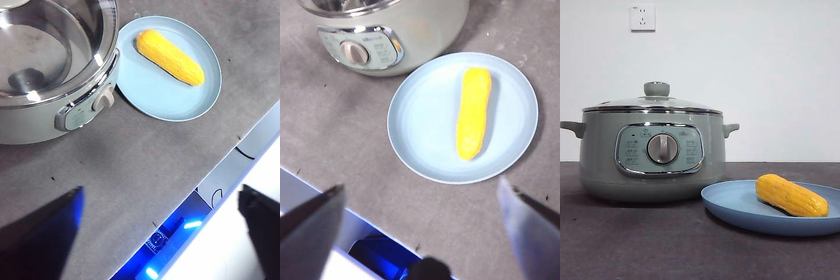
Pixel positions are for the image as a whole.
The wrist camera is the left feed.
Find the depth of the sage-green steamer at x=23, y=122.
Options: 14.7 cm | 28.5 cm
28.5 cm
What's the biggest dimension of the corn at x=170, y=56?
Options: 13.7 cm | 9.6 cm
13.7 cm
Width of the corn at x=170, y=56 please.
Options: 4.6 cm | 2.9 cm | 1.9 cm
4.6 cm
